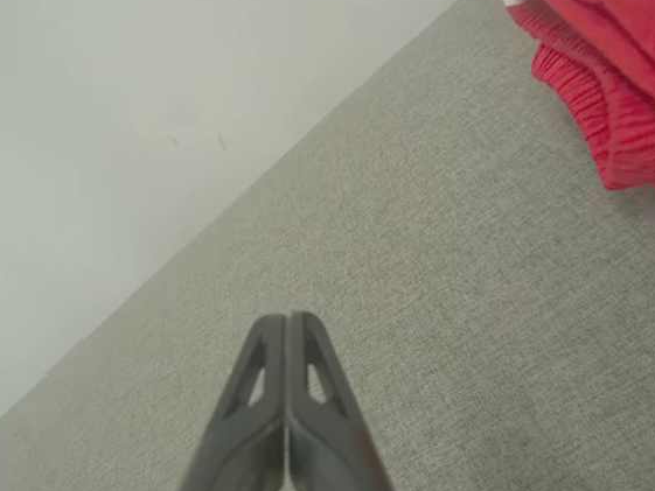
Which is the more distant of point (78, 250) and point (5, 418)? point (78, 250)
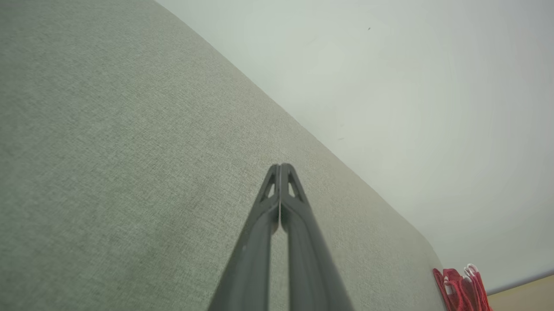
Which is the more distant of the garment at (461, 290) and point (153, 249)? the garment at (461, 290)
